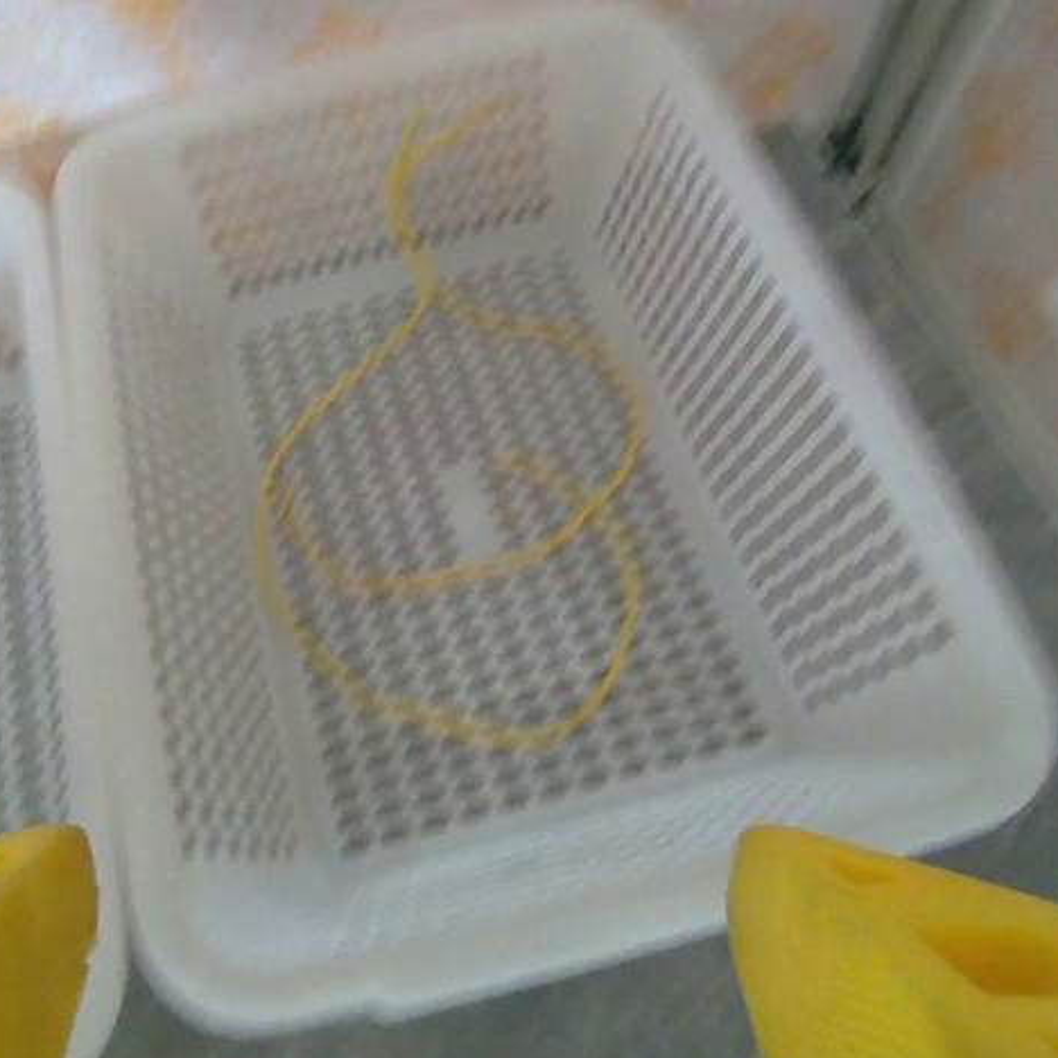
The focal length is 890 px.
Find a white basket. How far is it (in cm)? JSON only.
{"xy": [837, 677], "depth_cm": 31.3}
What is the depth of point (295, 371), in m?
0.428
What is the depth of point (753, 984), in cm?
9.0
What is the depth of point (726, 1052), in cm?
30.6
